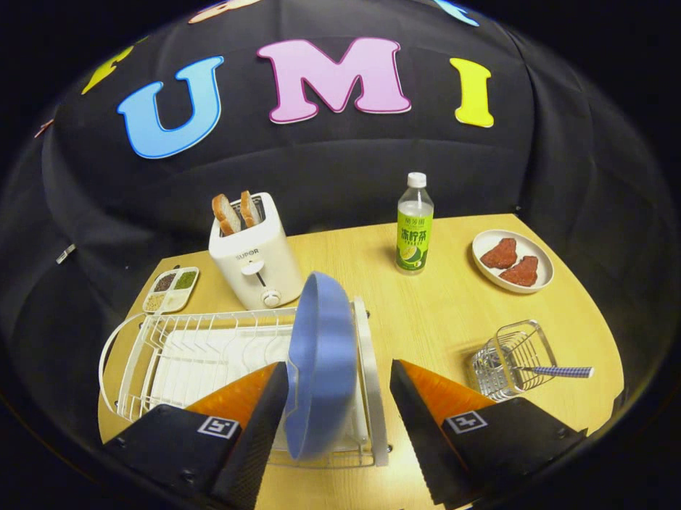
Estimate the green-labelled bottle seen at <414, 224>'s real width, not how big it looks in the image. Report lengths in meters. Approximately 0.058 meters
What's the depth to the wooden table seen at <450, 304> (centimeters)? Approximately 37.5 centimeters
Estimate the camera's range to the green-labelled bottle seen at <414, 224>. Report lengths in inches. Approximately 14.0 inches
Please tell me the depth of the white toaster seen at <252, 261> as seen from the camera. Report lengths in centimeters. Approximately 32.4 centimeters
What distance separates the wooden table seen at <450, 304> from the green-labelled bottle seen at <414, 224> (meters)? Approximately 0.167 meters
